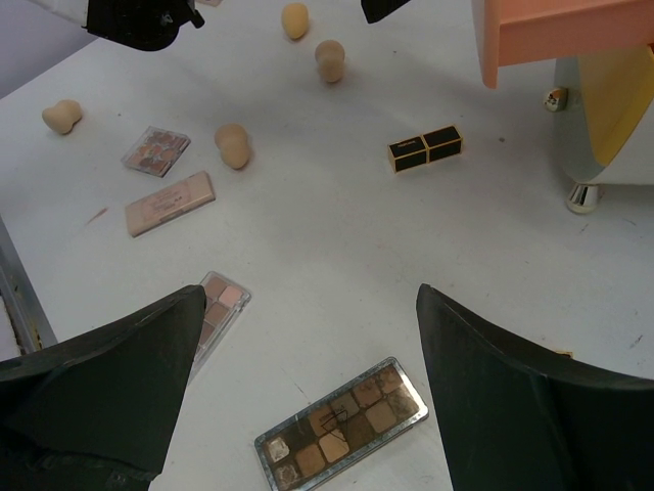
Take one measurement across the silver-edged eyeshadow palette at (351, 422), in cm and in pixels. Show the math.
Physical size ≈ 13.2 cm
Edges: (266, 474), (413, 385)
Size in the image = √((413 − 266)² + (474 − 385)²) = 172 px
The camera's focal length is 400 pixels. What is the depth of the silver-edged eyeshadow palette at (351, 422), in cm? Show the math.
Distance from the camera = focal length × physical size / size in the image = 400 × 13.2 / 172 = 30.7 cm
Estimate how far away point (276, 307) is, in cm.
37.7
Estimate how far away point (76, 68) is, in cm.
68.9
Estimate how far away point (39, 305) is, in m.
0.442
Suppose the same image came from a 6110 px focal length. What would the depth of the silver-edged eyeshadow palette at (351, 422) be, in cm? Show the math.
Distance from the camera = focal length × physical size / size in the image = 6110 × 13.2 / 172 = 468.9 cm
